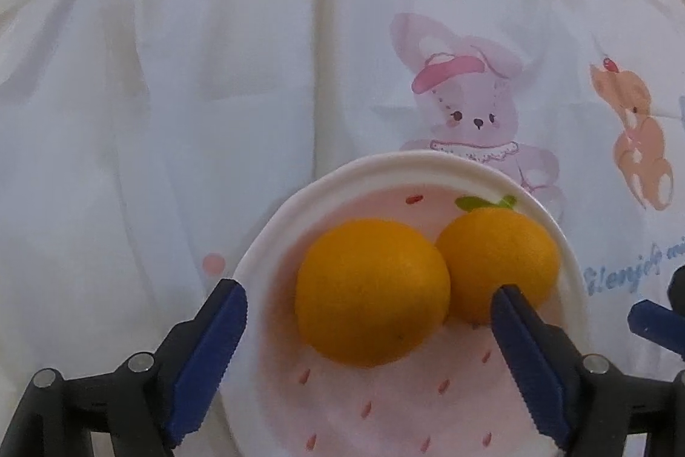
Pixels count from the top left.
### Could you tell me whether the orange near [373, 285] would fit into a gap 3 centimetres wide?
Nope

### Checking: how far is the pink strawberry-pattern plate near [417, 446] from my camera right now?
16.2 centimetres

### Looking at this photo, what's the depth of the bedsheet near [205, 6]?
17.8 centimetres

